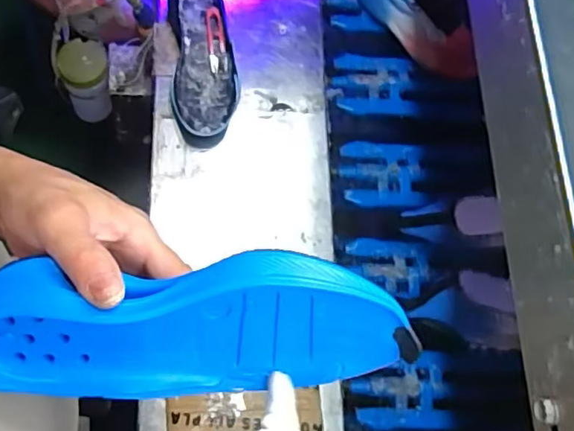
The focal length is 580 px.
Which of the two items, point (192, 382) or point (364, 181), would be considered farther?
point (364, 181)

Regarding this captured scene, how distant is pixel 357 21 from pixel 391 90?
0.422ft

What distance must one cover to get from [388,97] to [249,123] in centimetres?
23.0

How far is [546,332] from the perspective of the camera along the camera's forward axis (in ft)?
1.342

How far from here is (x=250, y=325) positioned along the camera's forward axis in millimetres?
319

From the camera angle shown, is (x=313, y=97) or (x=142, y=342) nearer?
(x=142, y=342)

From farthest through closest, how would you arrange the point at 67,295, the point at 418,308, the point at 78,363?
the point at 418,308
the point at 78,363
the point at 67,295

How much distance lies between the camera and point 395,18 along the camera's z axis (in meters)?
0.898

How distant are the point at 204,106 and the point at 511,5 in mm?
436

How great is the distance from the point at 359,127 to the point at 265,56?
0.296 meters

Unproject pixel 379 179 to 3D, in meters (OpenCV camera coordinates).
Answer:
(0.124, -0.051, 0.848)

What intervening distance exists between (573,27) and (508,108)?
0.216ft

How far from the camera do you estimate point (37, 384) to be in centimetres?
31.2

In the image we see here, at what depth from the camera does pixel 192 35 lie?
2.665 feet

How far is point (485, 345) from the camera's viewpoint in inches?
30.96

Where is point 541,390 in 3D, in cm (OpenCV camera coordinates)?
(15.8, 11.1, 40.7)

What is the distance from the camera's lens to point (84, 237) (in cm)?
29.0

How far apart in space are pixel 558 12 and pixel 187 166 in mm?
474

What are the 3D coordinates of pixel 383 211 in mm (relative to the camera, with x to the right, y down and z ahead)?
(124, -7, 816)

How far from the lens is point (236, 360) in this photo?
33.7cm

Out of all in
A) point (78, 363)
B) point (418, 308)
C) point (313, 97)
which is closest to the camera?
point (78, 363)

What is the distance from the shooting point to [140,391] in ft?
1.064

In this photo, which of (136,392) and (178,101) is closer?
(136,392)
